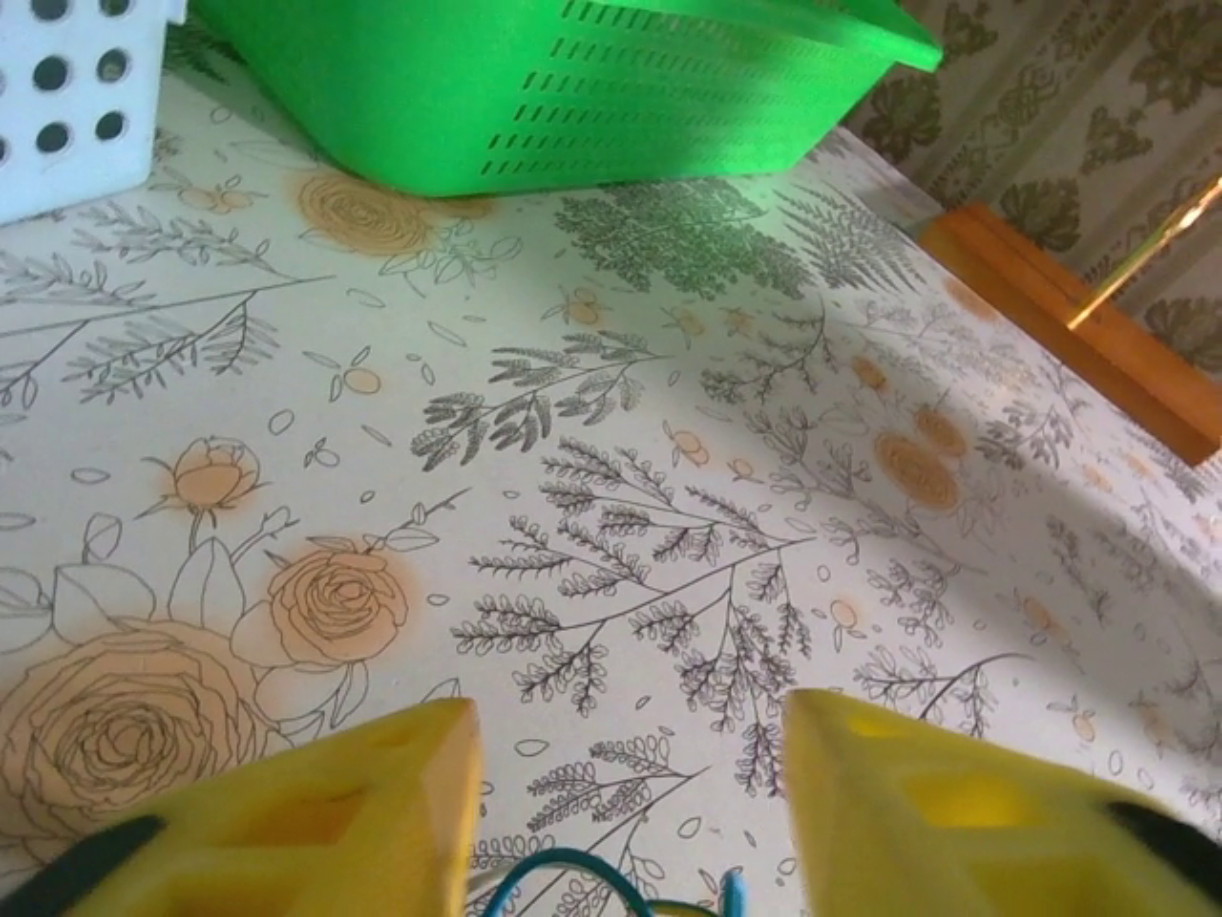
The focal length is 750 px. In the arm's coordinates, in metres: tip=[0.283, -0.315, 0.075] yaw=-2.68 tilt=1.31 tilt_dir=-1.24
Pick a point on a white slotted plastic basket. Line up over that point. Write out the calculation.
White slotted plastic basket: pixel (79, 58)
Where the gripper would land: (493, 875)
Gap right in the picture ~ -0.126 m
Gap up in the picture ~ 0.131 m
Picture right, in the arm's axes = (cos(yaw), sin(yaw)) = (cos(-2.68), sin(-2.68)) = (-0.895, -0.445)
Picture up, in the arm's axes = (-sin(yaw), cos(yaw)) = (0.445, -0.895)
Move = gap right * picture right + gap up * picture up = -0.126 * (-0.895, -0.445) + 0.131 * (0.445, -0.895) = (0.171, -0.061) m
Goal = tip + move = (0.283, -0.315) + (0.171, -0.061) = (0.454, -0.376) m
Length of the move = sqrt(0.171**2 + (-0.061)**2) = 0.182 m
Lined up to begin with (within 0.02 m)? 0.182 >= 0.02, so no
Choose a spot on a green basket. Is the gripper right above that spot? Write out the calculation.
Green basket: pixel (434, 96)
Where the gripper would land: (493, 875)
Gap right in the picture ~ -0.059 m
Gap up in the picture ~ 0.185 m
Picture right, in the arm's axes = (cos(yaw), sin(yaw)) = (cos(-2.68), sin(-2.68)) = (-0.895, -0.445)
Picture up, in the arm's axes = (-sin(yaw), cos(yaw)) = (0.445, -0.895)
Move = gap right * picture right + gap up * picture up = -0.059 * (-0.895, -0.445) + 0.185 * (0.445, -0.895) = (0.135, -0.139) m
Goal = tip + move = (0.283, -0.315) + (0.135, -0.139) = (0.418, -0.454) m
Length of the move = sqrt(0.135**2 + (-0.139)**2) = 0.194 m
Lined up (within 0.02 m)? 0.194 >= 0.02, so no
